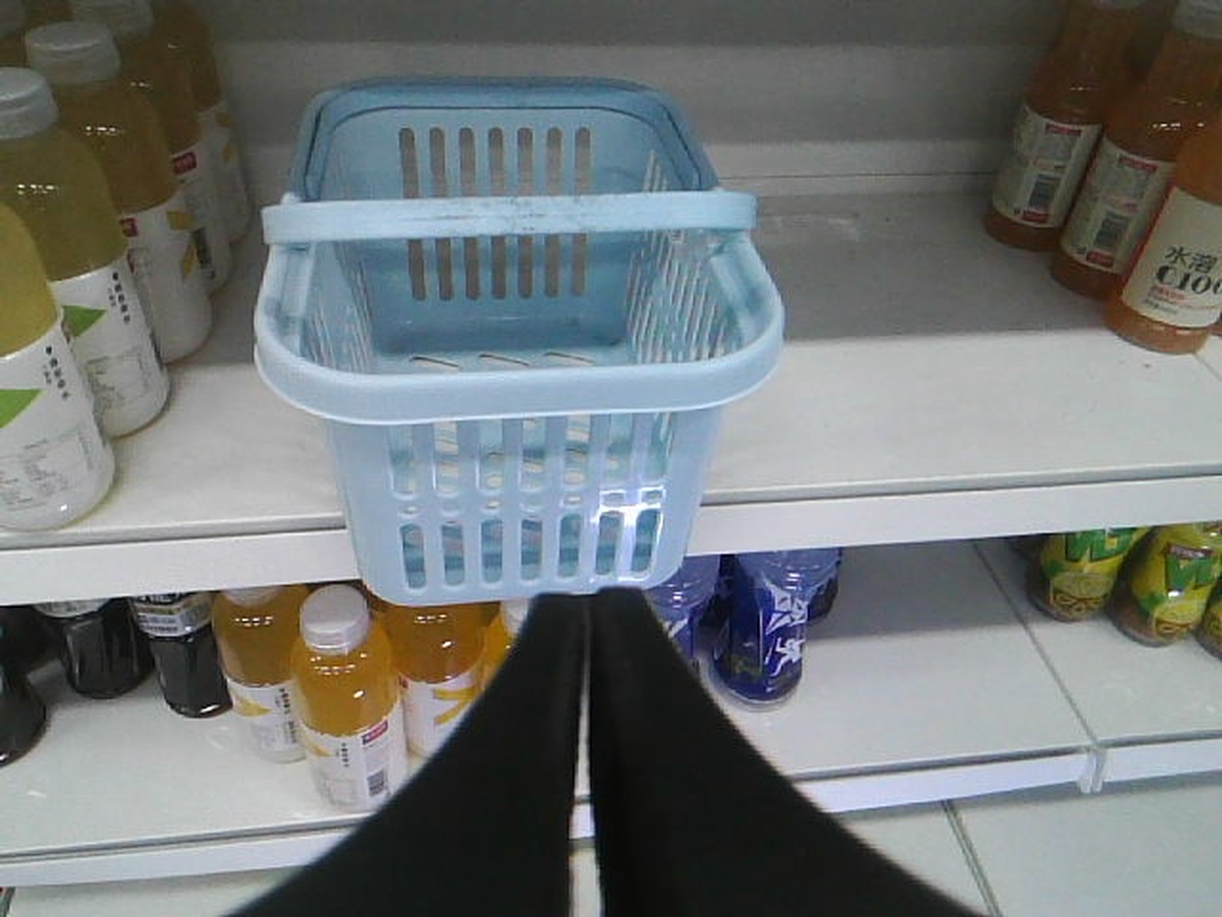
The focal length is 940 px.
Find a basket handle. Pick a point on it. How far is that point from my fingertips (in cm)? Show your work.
Where the fingertips would meet: at (589, 654), depth ~ 12.0 cm
Basket handle: at (294, 220), depth ~ 30.4 cm
Forward = object depth - fingertip depth = 30.4 - 12.0 = 18.4 cm
Right of the fingertips ~ -9.4 cm
Down from the fingertips ~ -9.4 cm
Total distance = sqrt(forward**2 + right**2 + down**2) = sqrt(18.4**2 + (-9.4)**2 + (-9.4)**2) = 22.7 cm
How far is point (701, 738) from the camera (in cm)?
8.2
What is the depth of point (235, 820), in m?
0.654
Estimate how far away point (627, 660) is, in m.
0.096
